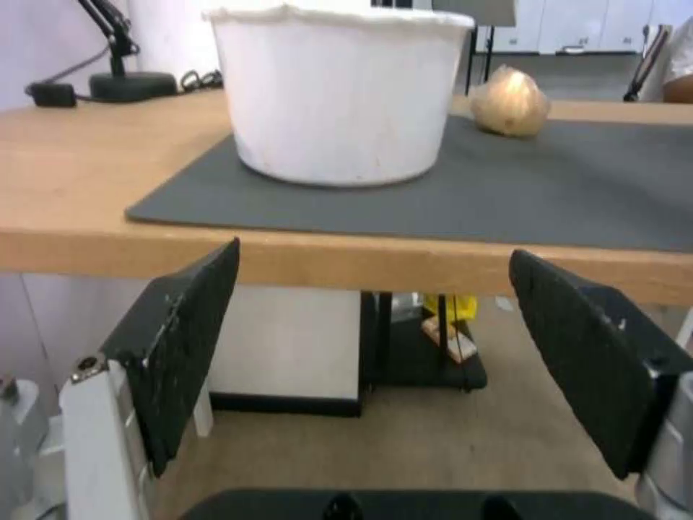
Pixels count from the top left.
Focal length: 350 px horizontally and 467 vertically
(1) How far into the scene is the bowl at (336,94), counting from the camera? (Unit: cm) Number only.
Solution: 25.3
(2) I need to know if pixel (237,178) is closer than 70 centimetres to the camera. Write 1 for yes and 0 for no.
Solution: 1
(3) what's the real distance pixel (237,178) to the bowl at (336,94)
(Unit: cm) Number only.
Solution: 11.3
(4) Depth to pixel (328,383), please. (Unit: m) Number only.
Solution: 1.110
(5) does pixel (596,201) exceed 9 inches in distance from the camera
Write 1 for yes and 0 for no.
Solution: 1
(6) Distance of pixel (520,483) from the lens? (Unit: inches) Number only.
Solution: 38.4
